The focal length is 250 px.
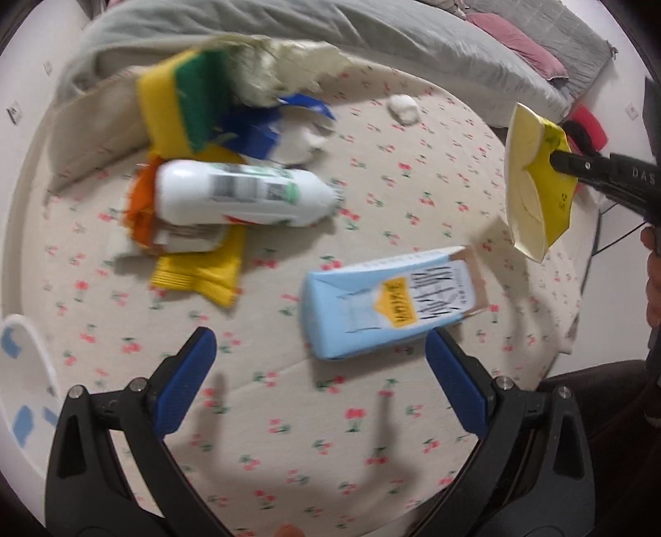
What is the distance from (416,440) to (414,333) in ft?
0.295

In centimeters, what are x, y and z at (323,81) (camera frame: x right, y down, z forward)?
(0.3, -19.0, 22.3)

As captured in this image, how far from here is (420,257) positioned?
14.7cm

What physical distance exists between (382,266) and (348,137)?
147 millimetres

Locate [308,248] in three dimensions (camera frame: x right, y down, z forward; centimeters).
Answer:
(-0.8, -0.8, 17.5)

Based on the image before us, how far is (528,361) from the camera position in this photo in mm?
175

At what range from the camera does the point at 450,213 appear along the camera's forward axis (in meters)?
0.213

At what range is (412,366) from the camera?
158 millimetres

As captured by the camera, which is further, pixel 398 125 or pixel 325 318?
pixel 398 125

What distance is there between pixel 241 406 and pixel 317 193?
0.140m

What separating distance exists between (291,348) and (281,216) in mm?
80

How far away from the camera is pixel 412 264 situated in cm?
14.1

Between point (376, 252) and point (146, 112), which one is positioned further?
point (376, 252)

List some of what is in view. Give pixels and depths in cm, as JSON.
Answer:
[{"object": "white tissue ball", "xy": [403, 108], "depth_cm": 23.8}, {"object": "white bottle", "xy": [244, 194], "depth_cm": 12.8}, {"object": "yellow-green pack", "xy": [182, 108], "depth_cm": 10.2}, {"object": "light blue carton", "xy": [393, 302], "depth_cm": 13.3}]

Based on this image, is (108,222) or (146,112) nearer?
(146,112)

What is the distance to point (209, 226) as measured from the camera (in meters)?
0.140

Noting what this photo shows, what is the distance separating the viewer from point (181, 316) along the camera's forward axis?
0.470 feet

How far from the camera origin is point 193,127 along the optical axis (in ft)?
0.383
